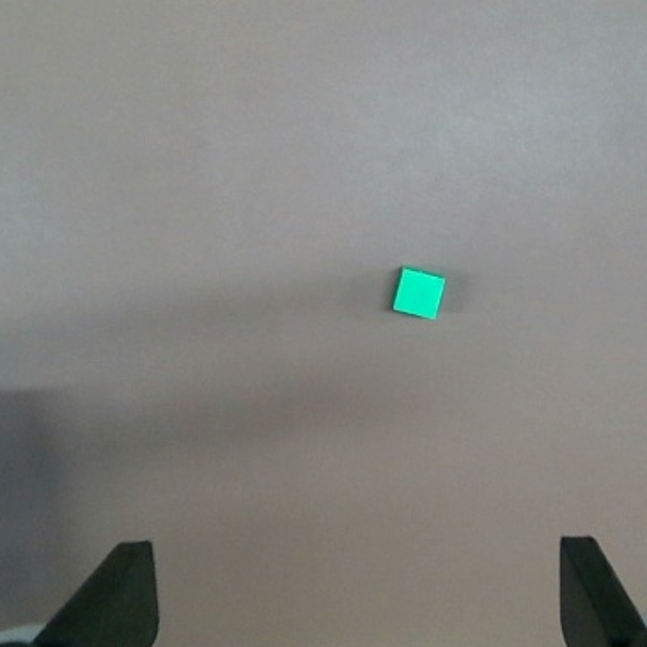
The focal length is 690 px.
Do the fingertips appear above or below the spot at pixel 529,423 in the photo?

The fingertips appear below the spot at pixel 529,423 in the photo.

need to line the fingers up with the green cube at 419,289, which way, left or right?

Right, I think.

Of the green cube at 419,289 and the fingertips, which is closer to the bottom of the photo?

The fingertips are nearer the bottom of the photo than the green cube at 419,289.

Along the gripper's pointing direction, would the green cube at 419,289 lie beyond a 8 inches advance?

yes

